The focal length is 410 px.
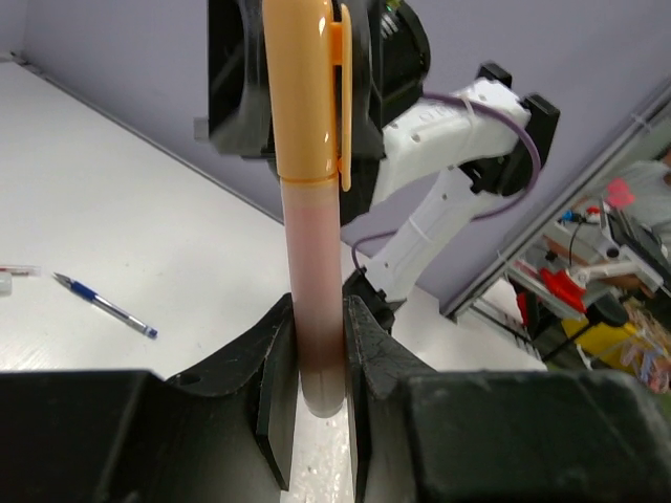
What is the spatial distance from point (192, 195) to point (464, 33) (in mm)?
544

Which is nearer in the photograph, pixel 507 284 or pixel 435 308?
pixel 435 308

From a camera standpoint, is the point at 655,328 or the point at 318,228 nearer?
the point at 318,228

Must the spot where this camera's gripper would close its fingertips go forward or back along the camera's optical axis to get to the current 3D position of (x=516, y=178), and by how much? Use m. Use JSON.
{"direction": "forward", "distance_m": 0.299}

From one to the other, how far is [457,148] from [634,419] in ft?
1.23

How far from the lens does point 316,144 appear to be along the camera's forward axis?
91 mm

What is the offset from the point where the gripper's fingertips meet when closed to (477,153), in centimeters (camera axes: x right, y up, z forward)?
(14.3, 11.9, 25.4)

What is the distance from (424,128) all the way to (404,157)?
0.04m

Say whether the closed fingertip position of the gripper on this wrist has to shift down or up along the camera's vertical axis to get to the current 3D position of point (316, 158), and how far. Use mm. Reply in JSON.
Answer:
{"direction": "up", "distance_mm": 39}

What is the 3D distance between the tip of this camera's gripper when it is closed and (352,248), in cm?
74.3

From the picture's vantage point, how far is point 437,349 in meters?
0.82

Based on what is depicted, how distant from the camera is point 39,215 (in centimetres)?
53.2

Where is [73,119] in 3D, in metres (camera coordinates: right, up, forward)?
(-0.466, 0.242, 0.714)

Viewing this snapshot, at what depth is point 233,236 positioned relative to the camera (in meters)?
0.73

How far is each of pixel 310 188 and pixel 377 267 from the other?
0.46 meters

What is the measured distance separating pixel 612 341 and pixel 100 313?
398.9 centimetres

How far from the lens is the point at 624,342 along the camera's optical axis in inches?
135.16

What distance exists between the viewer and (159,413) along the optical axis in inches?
1.34

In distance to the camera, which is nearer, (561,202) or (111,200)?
(111,200)

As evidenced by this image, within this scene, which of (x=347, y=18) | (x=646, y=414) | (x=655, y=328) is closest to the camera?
(x=646, y=414)

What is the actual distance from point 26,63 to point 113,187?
0.39 metres

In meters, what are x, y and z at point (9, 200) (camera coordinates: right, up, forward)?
(-0.424, 0.073, 0.523)

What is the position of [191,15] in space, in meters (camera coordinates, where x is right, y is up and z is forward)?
(-0.261, 0.430, 0.721)

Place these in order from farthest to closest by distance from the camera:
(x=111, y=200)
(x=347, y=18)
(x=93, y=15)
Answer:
(x=93, y=15), (x=111, y=200), (x=347, y=18)

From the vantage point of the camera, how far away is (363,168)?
302 millimetres

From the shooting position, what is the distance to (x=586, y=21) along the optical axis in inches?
25.02

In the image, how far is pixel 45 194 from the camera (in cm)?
56.3
